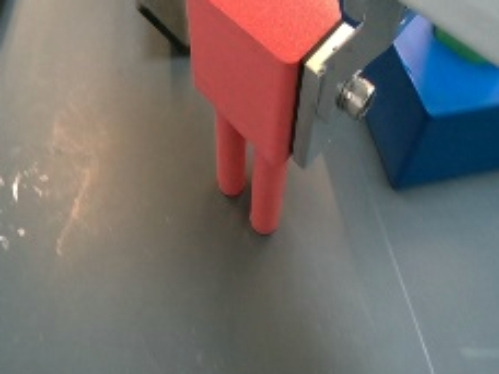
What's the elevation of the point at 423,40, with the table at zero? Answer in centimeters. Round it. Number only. 5
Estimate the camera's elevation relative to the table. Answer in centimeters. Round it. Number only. 17
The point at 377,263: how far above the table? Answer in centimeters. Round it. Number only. 0
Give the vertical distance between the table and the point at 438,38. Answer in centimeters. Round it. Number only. 5
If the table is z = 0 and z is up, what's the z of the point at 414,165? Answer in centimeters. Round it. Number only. 2
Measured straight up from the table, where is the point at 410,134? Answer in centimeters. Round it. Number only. 3
